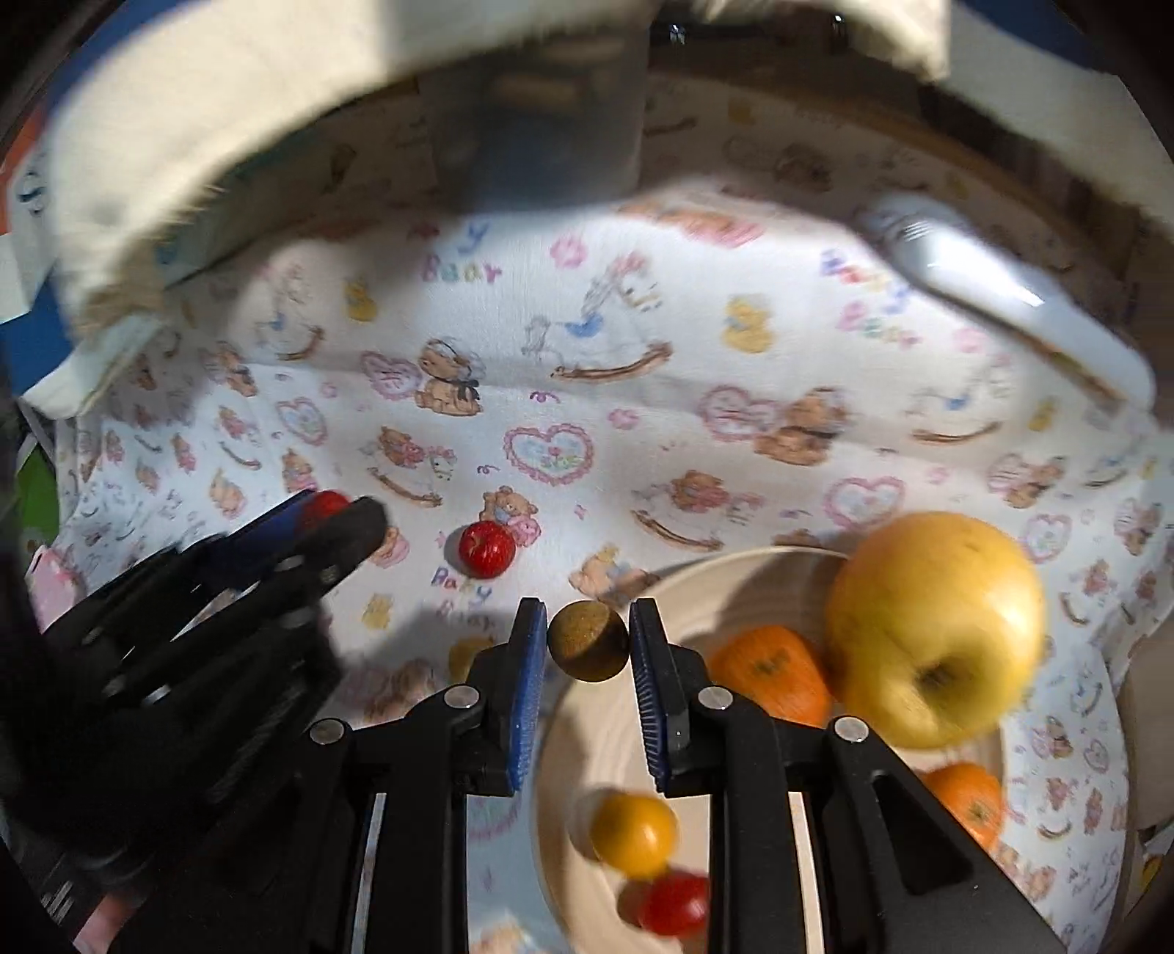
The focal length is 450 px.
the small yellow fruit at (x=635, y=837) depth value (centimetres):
10.6
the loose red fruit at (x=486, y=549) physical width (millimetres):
24
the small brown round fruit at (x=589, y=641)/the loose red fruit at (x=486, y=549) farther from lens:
loose red fruit
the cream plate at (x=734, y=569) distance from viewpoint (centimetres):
17.7
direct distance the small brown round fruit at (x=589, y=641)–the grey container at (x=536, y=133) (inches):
5.9
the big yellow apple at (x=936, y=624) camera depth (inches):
3.8
